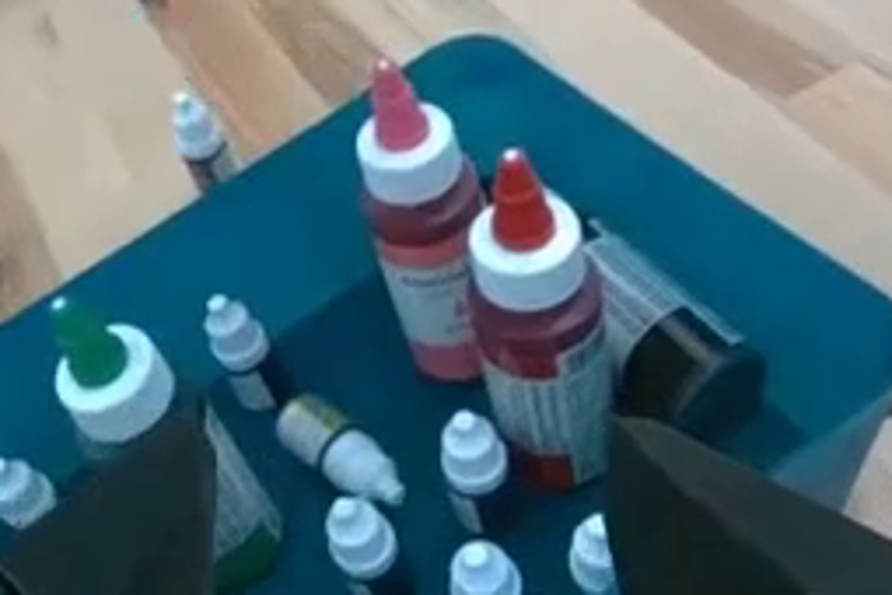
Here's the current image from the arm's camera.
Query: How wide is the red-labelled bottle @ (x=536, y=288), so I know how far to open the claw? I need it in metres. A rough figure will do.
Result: Somewhere near 0.03 m.
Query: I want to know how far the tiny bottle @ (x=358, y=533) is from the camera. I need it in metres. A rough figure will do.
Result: The depth is 0.30 m.
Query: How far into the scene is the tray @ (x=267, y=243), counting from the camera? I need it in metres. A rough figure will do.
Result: 0.37 m.
